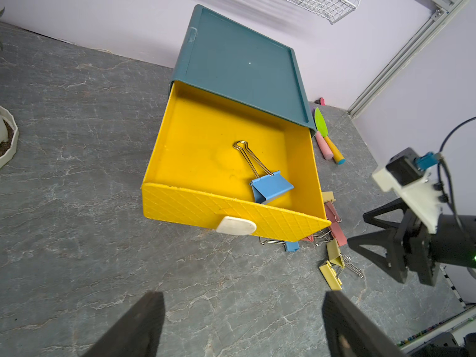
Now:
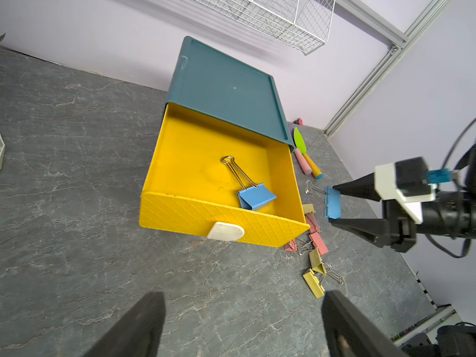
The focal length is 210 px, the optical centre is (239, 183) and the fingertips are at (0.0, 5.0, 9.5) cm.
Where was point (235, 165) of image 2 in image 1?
[249, 151]
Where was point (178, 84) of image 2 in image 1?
[186, 59]
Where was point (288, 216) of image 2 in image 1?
[306, 211]
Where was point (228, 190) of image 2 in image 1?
[241, 179]
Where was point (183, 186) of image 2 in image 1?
[191, 174]
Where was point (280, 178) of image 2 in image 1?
[298, 166]
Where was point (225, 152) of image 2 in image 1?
[238, 136]
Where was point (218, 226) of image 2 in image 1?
[227, 221]
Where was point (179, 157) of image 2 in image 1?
[187, 142]
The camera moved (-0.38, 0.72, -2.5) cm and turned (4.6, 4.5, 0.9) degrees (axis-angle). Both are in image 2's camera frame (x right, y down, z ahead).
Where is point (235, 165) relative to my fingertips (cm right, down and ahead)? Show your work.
In image 1: (249, 151)
Lens distortion: small
Without the rotation = (249, 151) rotated by (-4.6, -4.5, -0.9) degrees = (232, 168)
Parallax in x = 232 - 235 = -3 px, too small to triangulate
Depth ≈ 31.3 cm
Right of the camera ≈ -0.6 cm
Down from the camera ≈ -2.5 cm
Offset = (right, down, depth) - fingertips = (-0.6, -2.5, 31.3) - (0.0, 5.0, 9.5) = (-0.6, -7.5, 21.8) cm
Between the fingers? no
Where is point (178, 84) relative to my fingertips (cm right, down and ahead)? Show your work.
In image 1: (186, 59)
Lens distortion: small
Without the rotation = (186, 59) rotated by (-4.6, -4.5, -0.9) degrees = (169, 79)
Parallax in x = 169 - 178 = -9 px, too small to triangulate
Depth ≈ 27.6 cm
Right of the camera ≈ -8.0 cm
Down from the camera ≈ -12.2 cm
Offset = (right, down, depth) - fingertips = (-8.0, -12.2, 27.6) - (0.0, 5.0, 9.5) = (-8.0, -17.2, 18.1) cm
Between the fingers? no
